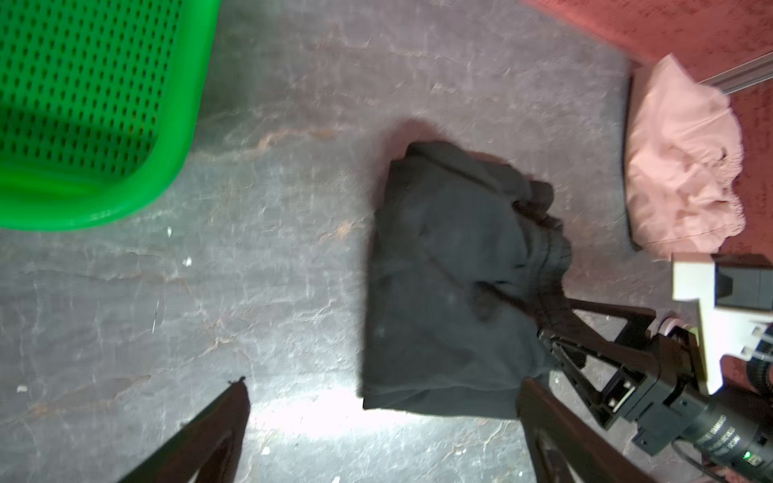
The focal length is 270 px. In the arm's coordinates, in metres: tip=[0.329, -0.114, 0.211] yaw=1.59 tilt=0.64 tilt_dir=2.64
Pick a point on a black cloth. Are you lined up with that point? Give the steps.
Black cloth: at (471, 255)
Where the gripper would land, going straight down: (314, 308)
Error right in the image ≈ 0.145 m
Error up in the image ≈ 0.049 m
Image right, in the arm's axes = (cos(yaw), sin(yaw)) = (cos(1.59), sin(1.59)) = (-0.019, 1.000)
Image up, in the arm's axes = (-sin(yaw), cos(yaw)) = (-1.000, -0.019)
Move = error right × image right + error up × image up = 0.145 × (-0.019, 1.000) + 0.049 × (-1.000, -0.019) = (-0.052, 0.144) m
Target = tip + move = (0.329, -0.114) + (-0.052, 0.144) = (0.277, 0.030) m
Distance to move = √((-0.052)² + 0.144²) = 0.153 m
Lined up (within 0.02 m)? 0.153 ≥ 0.02, so no
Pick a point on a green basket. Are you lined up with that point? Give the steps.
Green basket: at (103, 64)
Where the gripper would land, going straight down: (314, 308)
Error right in the image ≈ -0.176 m
Error up in the image ≈ 0.200 m
Image right, in the arm's axes = (cos(yaw), sin(yaw)) = (cos(1.59), sin(1.59)) = (-0.019, 1.000)
Image up, in the arm's axes = (-sin(yaw), cos(yaw)) = (-1.000, -0.019)
Move = error right × image right + error up × image up = -0.176 × (-0.019, 1.000) + 0.200 × (-1.000, -0.019) = (-0.197, -0.180) m
Target = tip + move = (0.329, -0.114) + (-0.197, -0.180) = (0.132, -0.294) m
Distance to move = √((-0.197)² + (-0.180)²) = 0.267 m
Lined up (within 0.02 m)? 0.267 ≥ 0.02, so no
